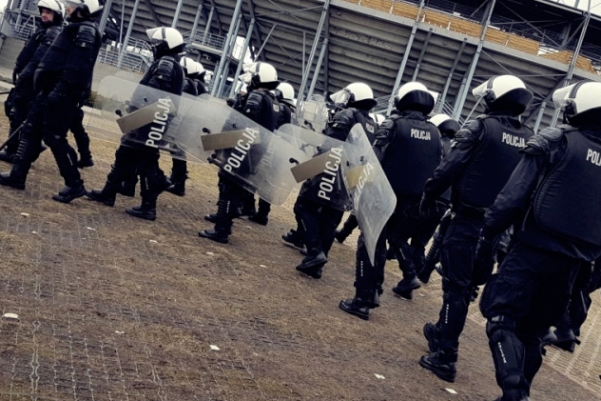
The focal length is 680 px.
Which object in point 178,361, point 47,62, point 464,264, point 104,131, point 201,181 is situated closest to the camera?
point 178,361

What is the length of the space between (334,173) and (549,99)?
77.8ft

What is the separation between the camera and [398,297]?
7.37 m

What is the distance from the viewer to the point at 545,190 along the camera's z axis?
12.3 feet

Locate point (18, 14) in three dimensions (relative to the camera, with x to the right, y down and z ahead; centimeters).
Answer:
(-1383, -911, 3398)

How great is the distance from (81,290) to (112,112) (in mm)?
3093

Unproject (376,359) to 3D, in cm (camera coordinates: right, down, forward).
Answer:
(52, 109, 466)

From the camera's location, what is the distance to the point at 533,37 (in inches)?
1153

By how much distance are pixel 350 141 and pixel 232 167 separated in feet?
4.28

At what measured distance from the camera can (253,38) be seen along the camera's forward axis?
3296 centimetres

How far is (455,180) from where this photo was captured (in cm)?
483

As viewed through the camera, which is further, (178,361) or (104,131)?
(104,131)

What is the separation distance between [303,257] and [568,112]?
13.1 feet

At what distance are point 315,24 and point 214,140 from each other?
23.3 m

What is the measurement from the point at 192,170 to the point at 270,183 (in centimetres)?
570

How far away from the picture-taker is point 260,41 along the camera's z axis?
108ft

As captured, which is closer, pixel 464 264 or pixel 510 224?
pixel 510 224

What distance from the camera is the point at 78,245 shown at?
5189mm

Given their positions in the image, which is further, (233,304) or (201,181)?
(201,181)

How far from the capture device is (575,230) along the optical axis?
3704mm

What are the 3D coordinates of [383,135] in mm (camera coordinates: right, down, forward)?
(711, -552, 5787)

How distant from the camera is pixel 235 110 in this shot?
7.22 metres

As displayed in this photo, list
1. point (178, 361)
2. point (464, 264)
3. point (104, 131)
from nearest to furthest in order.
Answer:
point (178, 361) < point (464, 264) < point (104, 131)
